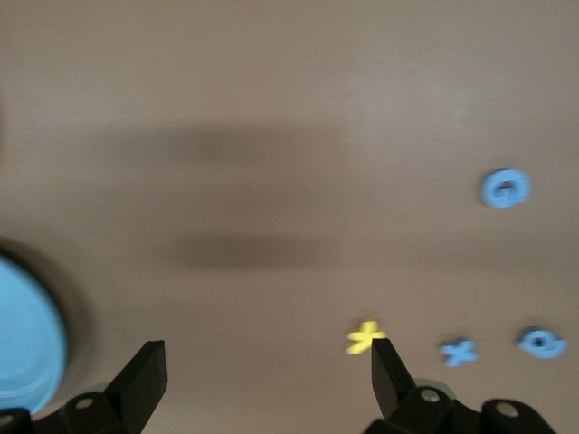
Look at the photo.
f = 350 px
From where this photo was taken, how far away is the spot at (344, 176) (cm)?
Somewhere near 29.2 centimeters.
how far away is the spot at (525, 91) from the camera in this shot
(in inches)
I'd estimate 10.5 inches.
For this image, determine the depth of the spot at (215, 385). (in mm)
Somewhere near 355 millimeters.
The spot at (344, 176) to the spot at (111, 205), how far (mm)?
That's roughly 207 millimeters.
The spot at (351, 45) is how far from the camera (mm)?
Approximately 266 millimeters.
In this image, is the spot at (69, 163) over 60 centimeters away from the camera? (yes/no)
no
